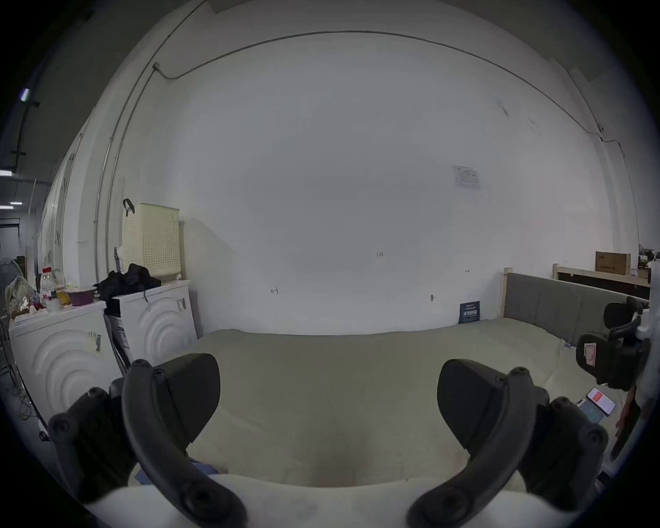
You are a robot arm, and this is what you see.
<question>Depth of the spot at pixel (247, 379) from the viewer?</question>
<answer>Approx. 65.4 centimeters</answer>
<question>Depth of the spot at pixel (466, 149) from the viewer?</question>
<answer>Approx. 105.8 centimeters</answer>
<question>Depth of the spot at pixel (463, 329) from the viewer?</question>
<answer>Approx. 99.7 centimeters</answer>
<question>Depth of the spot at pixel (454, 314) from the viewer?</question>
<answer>Approx. 113.4 centimeters</answer>
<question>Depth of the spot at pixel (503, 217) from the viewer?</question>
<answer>Approx. 107.5 centimeters</answer>
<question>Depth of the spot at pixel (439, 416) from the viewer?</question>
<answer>Approx. 40.7 centimeters</answer>
